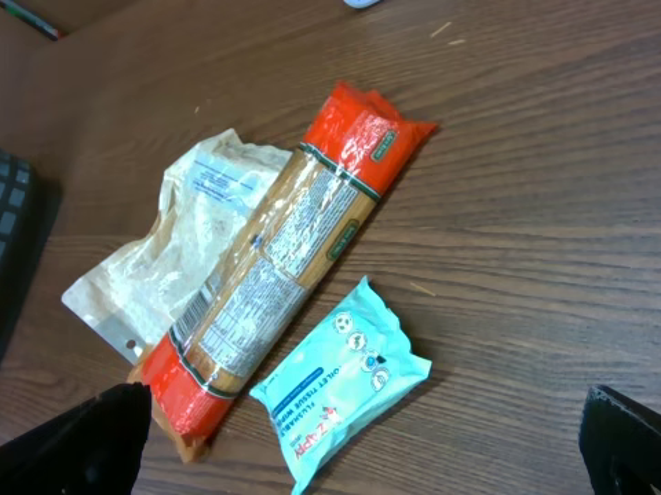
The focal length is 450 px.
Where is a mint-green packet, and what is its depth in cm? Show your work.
Position in the image: (353, 369)
Endpoints: (278, 435), (399, 324)
Size in pixels = √((399 - 278)² + (435 - 324)²) = 164 px
Physical size ≈ 10.6 cm
Distance = focal length × physical size / size in pixels = 450 × 10.6 / 164 = 29.1 cm
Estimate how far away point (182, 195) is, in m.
0.41
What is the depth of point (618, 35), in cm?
27.8
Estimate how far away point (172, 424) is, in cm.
33.6
